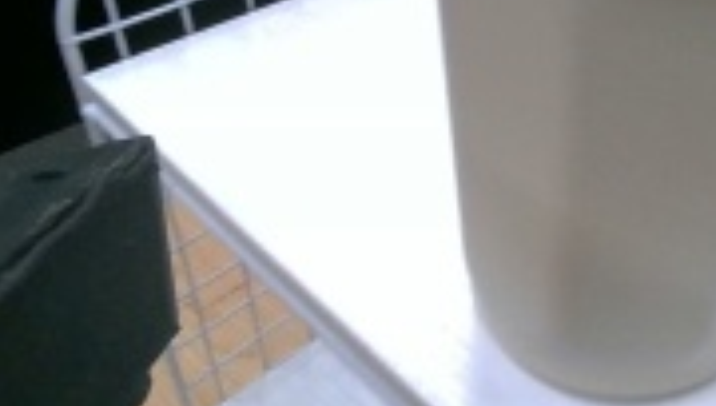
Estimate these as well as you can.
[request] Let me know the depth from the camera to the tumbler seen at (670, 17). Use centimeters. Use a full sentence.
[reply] From the viewpoint of this photo, the tumbler seen at (670, 17) is 11.9 cm away.
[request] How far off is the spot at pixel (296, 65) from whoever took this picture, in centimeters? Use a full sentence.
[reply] Along the camera's viewing axis, the spot at pixel (296, 65) is 30.2 cm out.
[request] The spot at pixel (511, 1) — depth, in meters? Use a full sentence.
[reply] From where the picture was taken, the spot at pixel (511, 1) is about 0.133 m away.
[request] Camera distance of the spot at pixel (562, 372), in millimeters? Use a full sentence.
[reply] In this image, the depth of the spot at pixel (562, 372) is roughly 183 mm.
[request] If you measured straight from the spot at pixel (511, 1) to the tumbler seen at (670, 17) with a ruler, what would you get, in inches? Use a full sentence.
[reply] As the crow flies, the spot at pixel (511, 1) to the tumbler seen at (670, 17) is 1.0 in.
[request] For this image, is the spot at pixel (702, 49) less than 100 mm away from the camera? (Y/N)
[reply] N.
